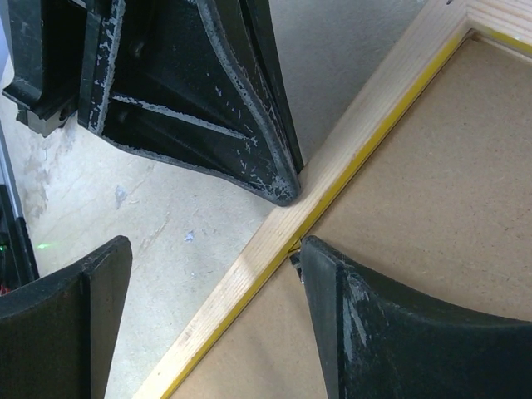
The brown board located at [446, 215] within 0.2m of the fingers' ends?

yes

